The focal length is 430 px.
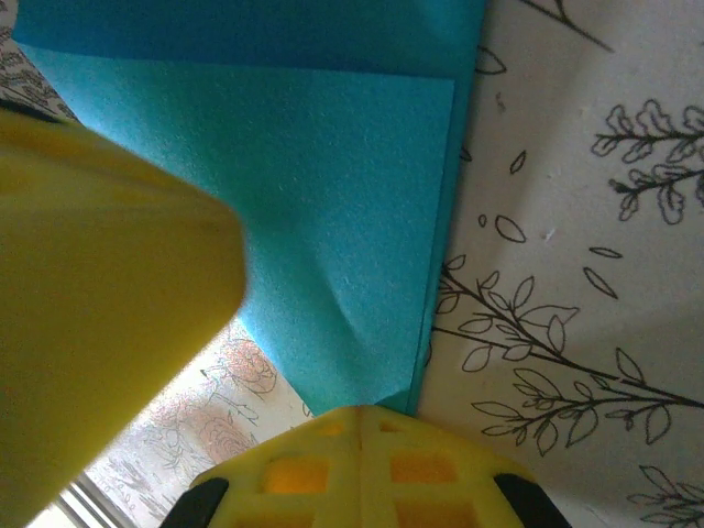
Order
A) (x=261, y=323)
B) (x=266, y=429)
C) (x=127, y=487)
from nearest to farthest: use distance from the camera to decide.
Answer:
1. (x=261, y=323)
2. (x=266, y=429)
3. (x=127, y=487)

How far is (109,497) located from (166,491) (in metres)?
0.07

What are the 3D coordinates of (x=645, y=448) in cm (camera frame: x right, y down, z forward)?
(4.4, 2.8, 6.4)

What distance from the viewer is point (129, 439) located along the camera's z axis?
0.563 ft

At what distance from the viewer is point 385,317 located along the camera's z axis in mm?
78

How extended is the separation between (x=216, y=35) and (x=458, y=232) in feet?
0.17

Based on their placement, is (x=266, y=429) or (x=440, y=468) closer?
(x=440, y=468)

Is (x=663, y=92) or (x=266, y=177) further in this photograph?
(x=266, y=177)

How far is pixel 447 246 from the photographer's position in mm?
69

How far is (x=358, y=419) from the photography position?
0.270 feet

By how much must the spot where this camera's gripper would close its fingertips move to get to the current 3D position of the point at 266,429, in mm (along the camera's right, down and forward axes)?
(-25, 9, 23)

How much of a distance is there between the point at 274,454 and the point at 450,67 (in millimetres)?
65

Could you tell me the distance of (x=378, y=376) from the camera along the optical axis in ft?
0.28

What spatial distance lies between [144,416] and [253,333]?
0.09 meters

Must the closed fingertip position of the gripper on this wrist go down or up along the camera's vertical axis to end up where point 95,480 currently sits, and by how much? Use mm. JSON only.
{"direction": "down", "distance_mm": 75}

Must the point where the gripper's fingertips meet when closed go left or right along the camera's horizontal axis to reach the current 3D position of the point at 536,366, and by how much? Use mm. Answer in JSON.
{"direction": "right", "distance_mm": 28}

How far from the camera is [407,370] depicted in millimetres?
81

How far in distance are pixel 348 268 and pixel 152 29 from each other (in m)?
0.06

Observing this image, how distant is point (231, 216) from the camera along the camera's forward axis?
0.187 feet

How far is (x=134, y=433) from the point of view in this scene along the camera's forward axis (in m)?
0.17

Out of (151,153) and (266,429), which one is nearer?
(151,153)

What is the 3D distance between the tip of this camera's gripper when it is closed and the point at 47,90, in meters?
0.12

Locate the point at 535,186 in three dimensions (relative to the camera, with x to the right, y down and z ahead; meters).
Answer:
(0.025, -0.011, 0.059)

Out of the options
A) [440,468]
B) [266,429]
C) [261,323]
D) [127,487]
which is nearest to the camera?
[440,468]

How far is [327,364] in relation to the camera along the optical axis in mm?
89

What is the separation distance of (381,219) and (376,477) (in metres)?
0.04

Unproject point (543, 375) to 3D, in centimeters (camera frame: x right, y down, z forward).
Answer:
(3.0, 1.8, 6.9)
